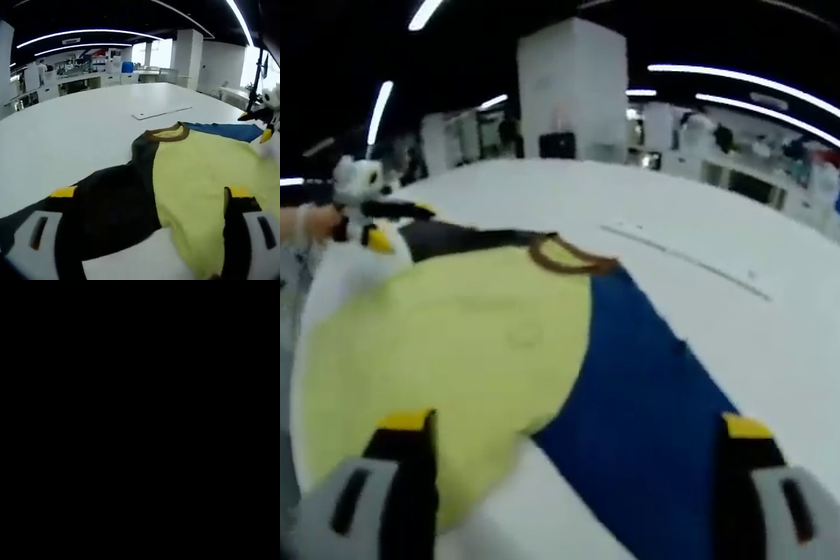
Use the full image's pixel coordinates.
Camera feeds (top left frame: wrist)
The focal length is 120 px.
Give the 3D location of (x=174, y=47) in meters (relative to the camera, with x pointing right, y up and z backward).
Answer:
(1.481, 4.229, -4.289)

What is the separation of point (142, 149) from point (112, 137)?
91mm

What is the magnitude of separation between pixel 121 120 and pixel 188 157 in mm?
237

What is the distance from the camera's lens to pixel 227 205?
68mm

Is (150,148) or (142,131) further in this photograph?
(142,131)

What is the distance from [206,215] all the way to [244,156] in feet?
0.735

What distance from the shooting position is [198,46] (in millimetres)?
3199

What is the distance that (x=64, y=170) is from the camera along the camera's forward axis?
20.7cm

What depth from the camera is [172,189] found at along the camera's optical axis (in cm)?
18.3

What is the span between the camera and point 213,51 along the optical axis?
3.427m

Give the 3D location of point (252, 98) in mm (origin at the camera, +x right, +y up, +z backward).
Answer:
(917, 341, -643)

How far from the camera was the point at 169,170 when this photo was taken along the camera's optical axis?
0.713 feet

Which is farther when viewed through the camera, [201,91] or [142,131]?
[201,91]

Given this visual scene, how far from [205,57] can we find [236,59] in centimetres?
141.4

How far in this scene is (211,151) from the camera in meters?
0.263

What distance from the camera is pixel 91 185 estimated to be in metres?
0.178

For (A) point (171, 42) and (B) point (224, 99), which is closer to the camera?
(B) point (224, 99)
